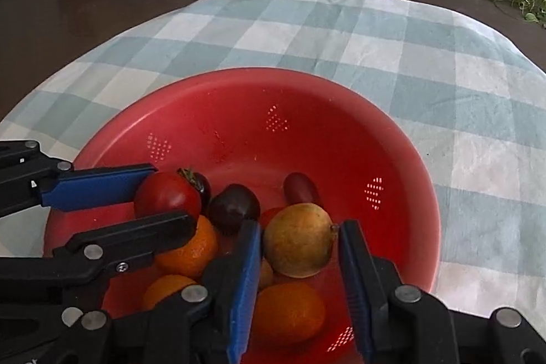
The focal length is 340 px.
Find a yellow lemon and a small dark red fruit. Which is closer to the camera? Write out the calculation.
Yellow lemon: at (297, 245), depth ≈ 11.4 cm
Small dark red fruit: at (300, 186), depth ≈ 20.0 cm
Comparison: 11.4 < 20.0
Closer: yellow lemon
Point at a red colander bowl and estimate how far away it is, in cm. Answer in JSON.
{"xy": [214, 114], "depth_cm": 21.5}
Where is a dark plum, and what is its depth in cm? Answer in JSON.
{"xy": [234, 205], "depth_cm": 18.6}
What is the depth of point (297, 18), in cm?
35.6
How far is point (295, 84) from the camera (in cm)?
20.3
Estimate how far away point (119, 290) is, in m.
0.155
